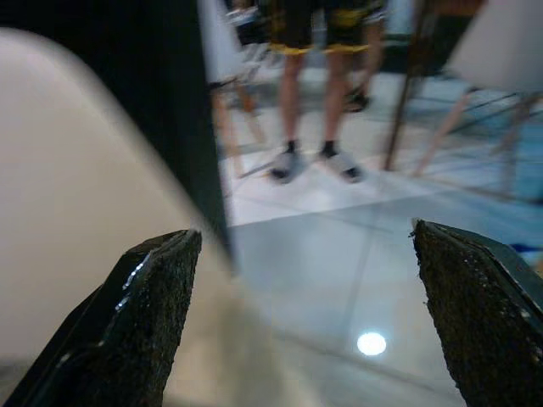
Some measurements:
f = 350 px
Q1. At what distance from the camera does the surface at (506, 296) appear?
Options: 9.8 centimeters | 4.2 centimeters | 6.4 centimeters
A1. 6.4 centimeters

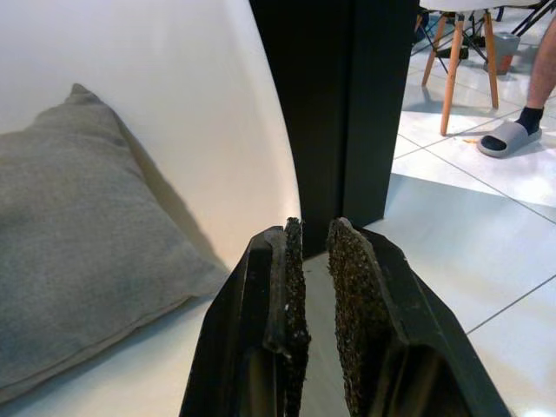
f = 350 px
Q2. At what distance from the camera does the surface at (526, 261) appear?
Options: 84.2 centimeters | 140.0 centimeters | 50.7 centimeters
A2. 84.2 centimeters

